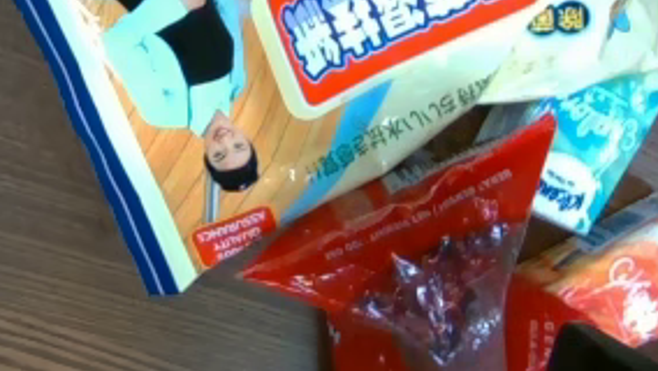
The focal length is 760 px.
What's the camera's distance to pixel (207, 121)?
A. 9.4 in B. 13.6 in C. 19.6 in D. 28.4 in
A
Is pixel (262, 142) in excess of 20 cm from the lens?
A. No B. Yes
B
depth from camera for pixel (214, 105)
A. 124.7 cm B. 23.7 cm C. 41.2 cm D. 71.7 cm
B
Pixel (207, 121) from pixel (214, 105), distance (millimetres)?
6 mm
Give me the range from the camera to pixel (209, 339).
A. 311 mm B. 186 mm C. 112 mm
A
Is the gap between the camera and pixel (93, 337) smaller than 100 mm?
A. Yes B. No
B
